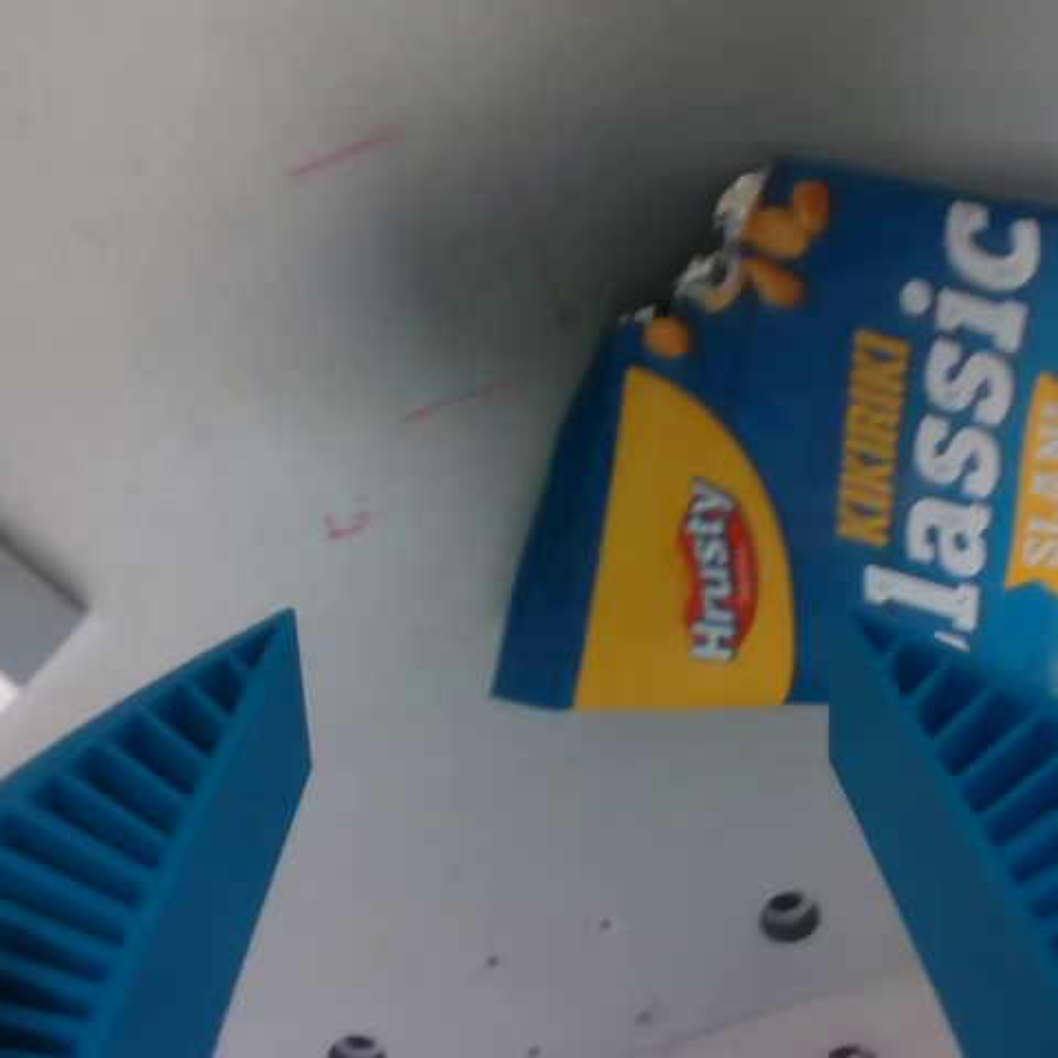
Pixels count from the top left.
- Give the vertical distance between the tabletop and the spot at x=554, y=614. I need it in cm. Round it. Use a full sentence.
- Measured up from the tabletop, the spot at x=554, y=614 is at 4 cm.
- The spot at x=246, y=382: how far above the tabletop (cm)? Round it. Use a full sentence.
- Relative to the tabletop, the height of the spot at x=246, y=382 is 0 cm.
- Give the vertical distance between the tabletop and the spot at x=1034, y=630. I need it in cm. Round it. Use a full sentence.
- The spot at x=1034, y=630 is 3 cm above the tabletop.
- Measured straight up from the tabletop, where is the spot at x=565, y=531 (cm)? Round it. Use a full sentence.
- The spot at x=565, y=531 is 3 cm above the tabletop.
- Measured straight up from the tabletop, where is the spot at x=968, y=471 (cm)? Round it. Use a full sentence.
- Measured up from the tabletop, the spot at x=968, y=471 is at 4 cm.
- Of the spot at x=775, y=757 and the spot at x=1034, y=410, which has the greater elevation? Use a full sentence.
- Of the spot at x=775, y=757 and the spot at x=1034, y=410, the spot at x=1034, y=410 is higher.
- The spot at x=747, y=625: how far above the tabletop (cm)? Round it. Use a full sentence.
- The spot at x=747, y=625 is 3 cm above the tabletop.
